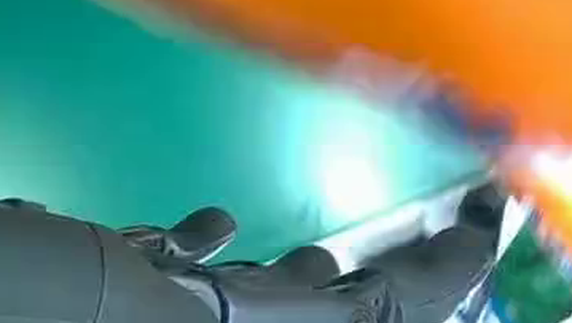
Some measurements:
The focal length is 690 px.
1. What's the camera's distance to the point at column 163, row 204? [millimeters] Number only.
582
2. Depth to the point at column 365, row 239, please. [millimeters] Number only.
844
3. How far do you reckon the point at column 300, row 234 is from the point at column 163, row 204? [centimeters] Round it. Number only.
21
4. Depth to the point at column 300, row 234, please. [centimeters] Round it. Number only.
75
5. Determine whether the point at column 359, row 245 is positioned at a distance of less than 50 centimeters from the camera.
nope
